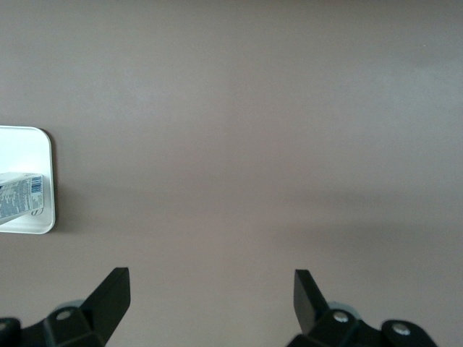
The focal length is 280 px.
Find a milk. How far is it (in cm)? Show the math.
Position in the image: (19, 196)
Edge pixels: (21, 173), (21, 215)
Apparent size = 215 − 173 = 42 px
Real size ≈ 8.1 cm
Depth = focal length × real size / apparent size = 280 × 8.1 / 42 = 54.0 cm
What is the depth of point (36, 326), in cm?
10.8
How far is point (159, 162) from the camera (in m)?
0.55
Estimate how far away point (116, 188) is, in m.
0.56
